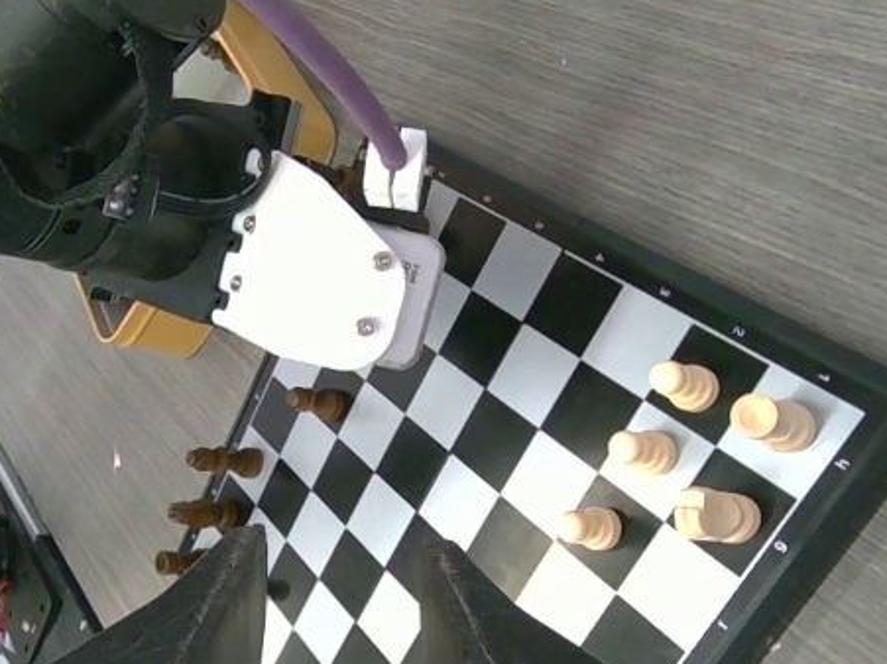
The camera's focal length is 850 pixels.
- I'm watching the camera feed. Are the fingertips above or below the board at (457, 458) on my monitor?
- below
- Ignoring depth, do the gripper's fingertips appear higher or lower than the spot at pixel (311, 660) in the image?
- higher
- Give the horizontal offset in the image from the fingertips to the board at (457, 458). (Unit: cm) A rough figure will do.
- 5 cm to the right
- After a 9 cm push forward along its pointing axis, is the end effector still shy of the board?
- yes
